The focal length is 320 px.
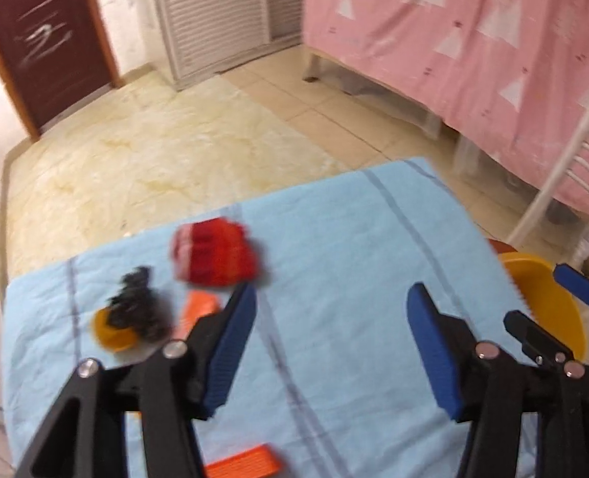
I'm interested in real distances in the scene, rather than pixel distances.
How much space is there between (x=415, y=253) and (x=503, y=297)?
103 millimetres

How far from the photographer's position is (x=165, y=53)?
1639 millimetres

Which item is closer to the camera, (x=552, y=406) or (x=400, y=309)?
(x=552, y=406)

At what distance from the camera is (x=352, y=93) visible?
1.698 meters

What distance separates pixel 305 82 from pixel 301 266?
1.832m

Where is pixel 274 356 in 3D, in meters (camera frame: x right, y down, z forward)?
(-0.018, 0.097, 0.247)

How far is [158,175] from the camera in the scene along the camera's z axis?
1437 millimetres

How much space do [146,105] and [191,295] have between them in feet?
6.650

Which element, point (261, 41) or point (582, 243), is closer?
point (582, 243)

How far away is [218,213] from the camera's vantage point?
0.329 meters

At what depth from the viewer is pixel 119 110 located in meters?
1.820

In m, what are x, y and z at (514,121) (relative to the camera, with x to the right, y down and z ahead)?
(0.846, -0.450, 0.944)

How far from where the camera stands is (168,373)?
71 millimetres

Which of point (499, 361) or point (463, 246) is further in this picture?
point (463, 246)

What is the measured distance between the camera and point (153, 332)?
242mm

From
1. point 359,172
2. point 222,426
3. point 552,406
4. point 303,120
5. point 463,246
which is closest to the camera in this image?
point 552,406

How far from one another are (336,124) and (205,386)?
163.7 centimetres

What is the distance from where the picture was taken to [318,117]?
1.604 metres

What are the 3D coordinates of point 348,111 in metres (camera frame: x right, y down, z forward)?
(0.290, -0.709, 1.628)

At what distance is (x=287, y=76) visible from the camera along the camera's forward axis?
1866 millimetres

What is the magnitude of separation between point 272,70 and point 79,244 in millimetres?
1613

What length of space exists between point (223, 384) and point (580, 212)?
4.675 feet

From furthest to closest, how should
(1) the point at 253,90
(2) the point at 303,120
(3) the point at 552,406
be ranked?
(1) the point at 253,90 > (2) the point at 303,120 > (3) the point at 552,406
